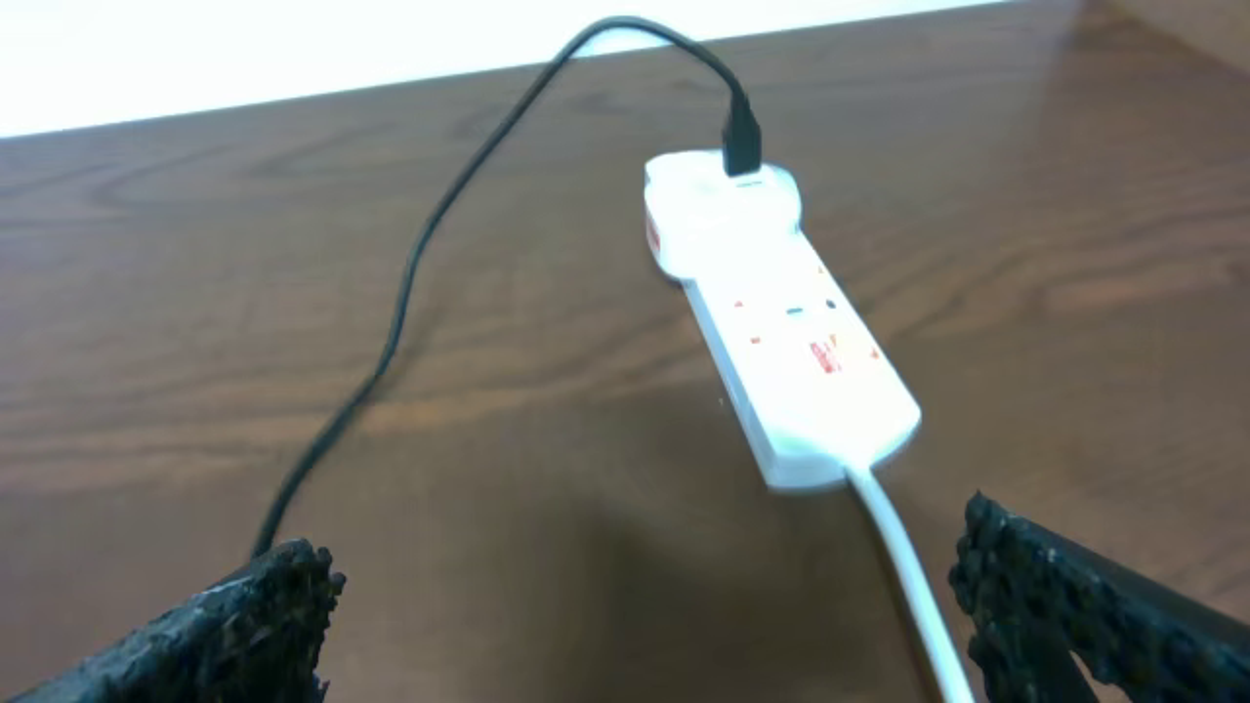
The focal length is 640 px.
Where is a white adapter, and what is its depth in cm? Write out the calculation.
Pixel: (827, 409)
Edge pixels: (756, 457), (903, 385)
Span in pixels = sqrt((903 - 756)^2 + (457 - 385)^2) = 164 px
Actual span: about 6.6 cm
Distance = focal length * actual span / span in pixels = 640 * 6.6 / 164 = 25.8 cm
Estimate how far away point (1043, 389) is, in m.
0.274
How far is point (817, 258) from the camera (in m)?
0.310
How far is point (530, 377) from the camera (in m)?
0.295
